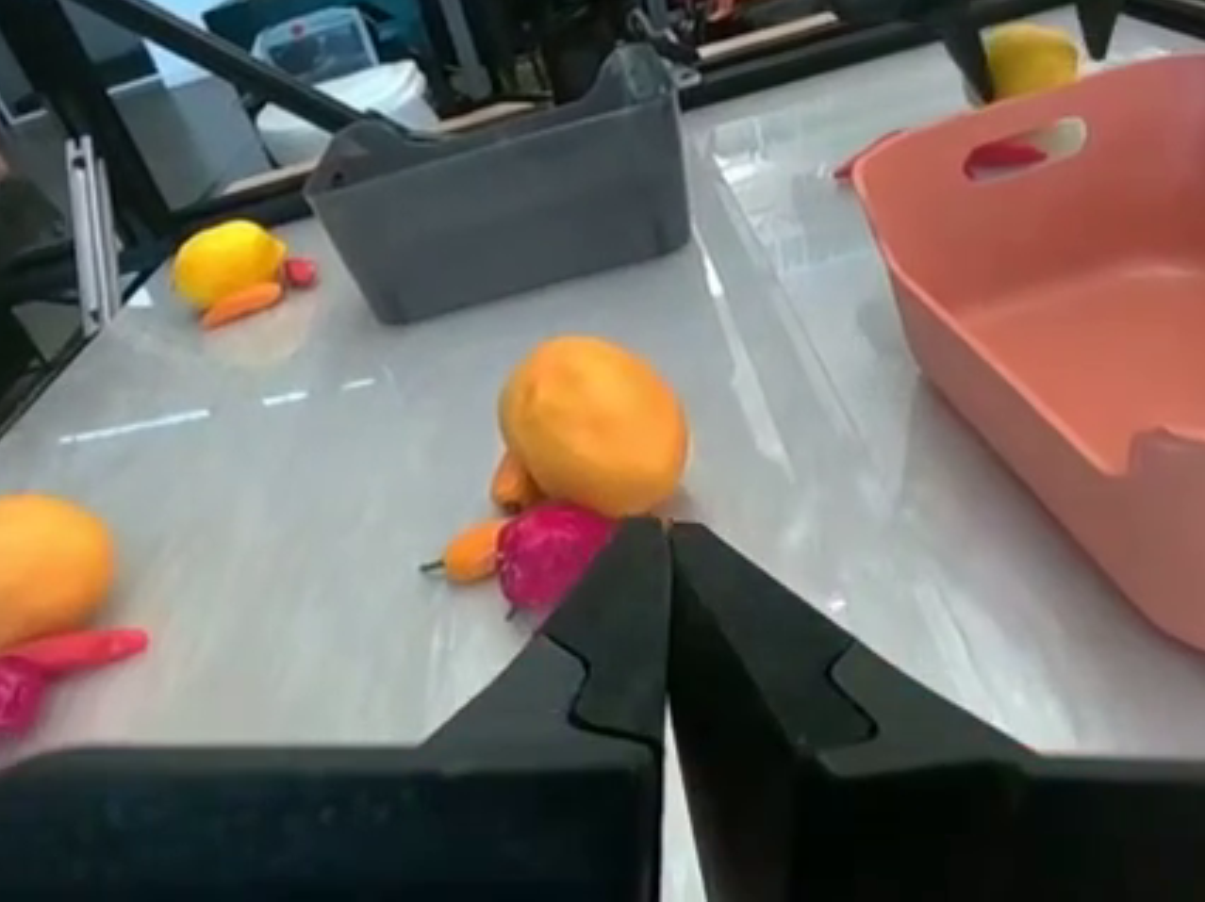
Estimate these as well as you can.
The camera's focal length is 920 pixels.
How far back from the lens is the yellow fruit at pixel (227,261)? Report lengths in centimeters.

56.2 centimeters

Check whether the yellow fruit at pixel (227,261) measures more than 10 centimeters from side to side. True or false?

false

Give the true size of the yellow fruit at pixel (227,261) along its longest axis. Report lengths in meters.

0.068 meters

